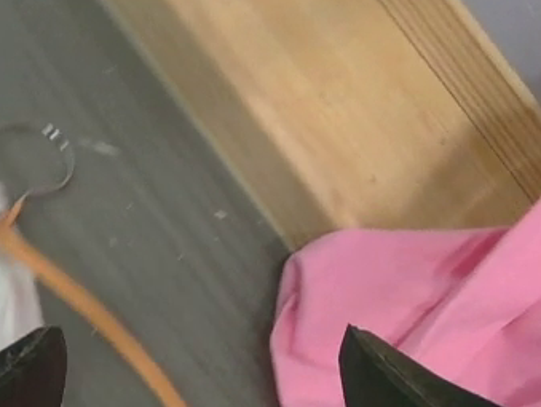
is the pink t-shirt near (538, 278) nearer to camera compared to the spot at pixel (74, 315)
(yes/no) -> No.
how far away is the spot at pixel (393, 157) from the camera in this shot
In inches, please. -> 19.1
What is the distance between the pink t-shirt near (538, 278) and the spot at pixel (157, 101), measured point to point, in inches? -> 10.2
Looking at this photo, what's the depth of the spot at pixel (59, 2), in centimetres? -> 40.7
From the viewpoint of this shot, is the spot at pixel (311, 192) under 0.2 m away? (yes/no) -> No.
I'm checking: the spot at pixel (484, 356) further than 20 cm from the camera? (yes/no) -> Yes.
